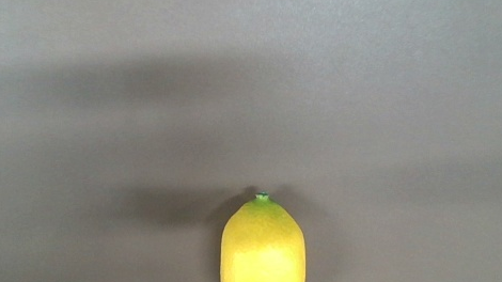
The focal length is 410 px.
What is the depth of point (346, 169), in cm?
30.0
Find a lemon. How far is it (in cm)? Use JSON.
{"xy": [262, 244], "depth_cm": 25.7}
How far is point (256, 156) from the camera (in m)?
0.300
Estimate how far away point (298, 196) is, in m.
0.307
